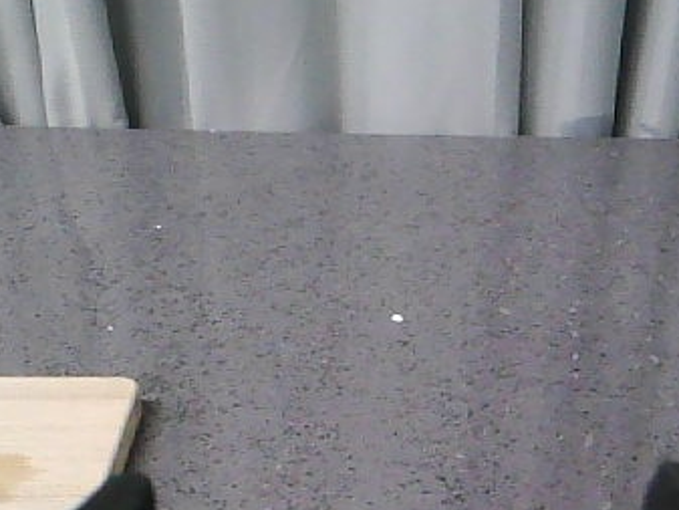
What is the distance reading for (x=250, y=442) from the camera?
0.456 m

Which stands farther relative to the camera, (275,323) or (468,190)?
(468,190)

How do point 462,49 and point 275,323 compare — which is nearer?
point 275,323

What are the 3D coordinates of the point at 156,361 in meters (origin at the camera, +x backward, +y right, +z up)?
(-0.509, -0.093, -0.054)

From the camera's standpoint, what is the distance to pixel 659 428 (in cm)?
45.6

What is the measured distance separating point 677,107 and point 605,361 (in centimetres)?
30.6

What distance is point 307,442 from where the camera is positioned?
454 millimetres

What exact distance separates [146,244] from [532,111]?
1.023ft

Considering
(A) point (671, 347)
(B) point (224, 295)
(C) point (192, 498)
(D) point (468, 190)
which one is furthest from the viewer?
(D) point (468, 190)

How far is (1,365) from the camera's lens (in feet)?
1.676

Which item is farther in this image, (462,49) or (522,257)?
(462,49)

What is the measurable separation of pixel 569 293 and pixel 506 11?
0.237 metres

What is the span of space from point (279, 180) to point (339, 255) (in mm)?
107

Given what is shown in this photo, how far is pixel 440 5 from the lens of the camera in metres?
0.699

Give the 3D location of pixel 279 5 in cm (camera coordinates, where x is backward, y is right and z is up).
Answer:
(-70.7, -4.2, 17.7)

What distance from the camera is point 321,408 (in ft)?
1.557

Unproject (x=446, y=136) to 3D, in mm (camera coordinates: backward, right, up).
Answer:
(-741, 81, 90)

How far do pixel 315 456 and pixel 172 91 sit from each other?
39.2 centimetres

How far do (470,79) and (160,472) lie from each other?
0.400 metres

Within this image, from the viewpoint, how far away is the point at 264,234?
61.8cm

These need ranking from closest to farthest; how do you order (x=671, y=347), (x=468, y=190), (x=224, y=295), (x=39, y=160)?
(x=671, y=347), (x=224, y=295), (x=468, y=190), (x=39, y=160)

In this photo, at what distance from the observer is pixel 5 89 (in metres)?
0.760

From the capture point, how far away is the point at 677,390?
1.572 ft
